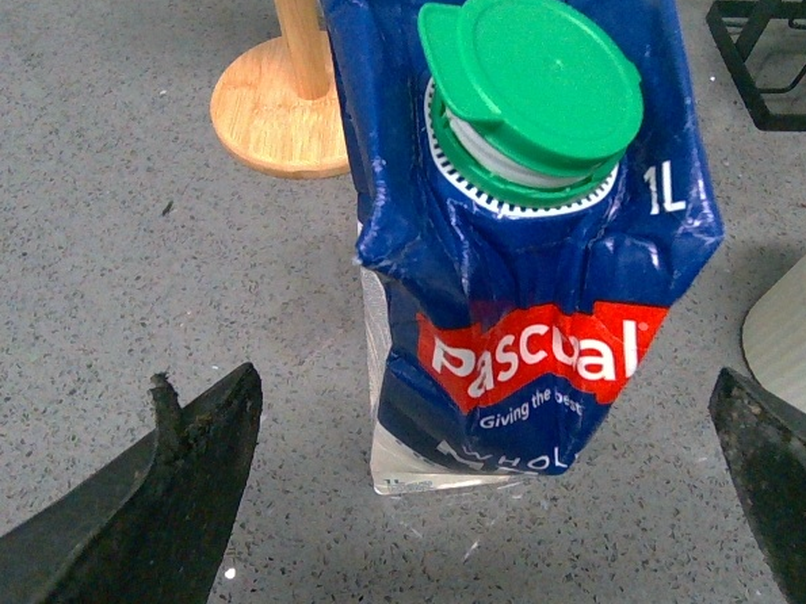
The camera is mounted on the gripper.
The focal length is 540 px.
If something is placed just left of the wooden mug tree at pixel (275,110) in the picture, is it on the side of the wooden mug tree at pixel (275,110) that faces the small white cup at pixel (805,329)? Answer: No
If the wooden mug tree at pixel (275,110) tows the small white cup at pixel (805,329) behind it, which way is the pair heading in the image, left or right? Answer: Left
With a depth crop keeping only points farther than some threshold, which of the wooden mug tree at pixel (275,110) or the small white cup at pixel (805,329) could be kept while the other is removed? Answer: The wooden mug tree
